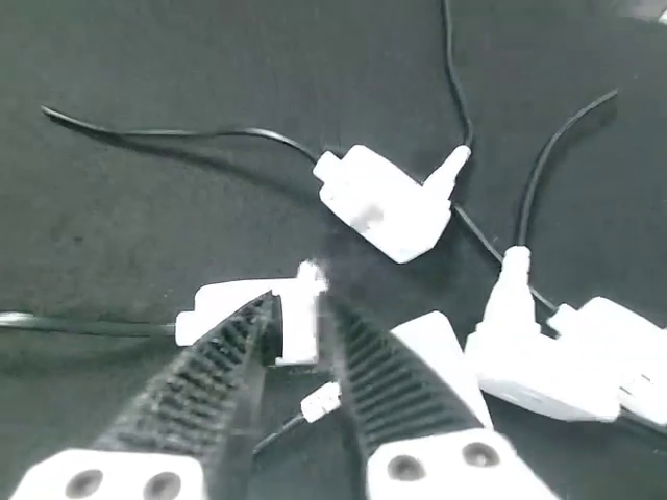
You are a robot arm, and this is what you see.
The difference in camera distance, the spot at pixel column 250, row 170 minus the spot at pixel column 263, row 317, is 9.4 cm.
The camera sees the spot at pixel column 248, row 359 at a depth of 10.3 cm.
The spot at pixel column 243, row 374 is at a depth of 9.8 cm.
The straight-line distance between the spot at pixel column 501, row 458 and the spot at pixel column 70, row 340 is 16.3 cm.
The estimated depth of the spot at pixel column 70, row 340 from the camera is 18.0 cm.
Of the spot at pixel column 501, row 458 and the spot at pixel column 378, row 357, the one farther from the camera is the spot at pixel column 378, row 357.
The straight-line distance between the spot at pixel column 248, row 359 and the spot at pixel column 378, row 357 is 2.8 cm.
The distance of the spot at pixel column 250, row 170 from the spot at pixel column 263, row 317 is about 10.9 cm.
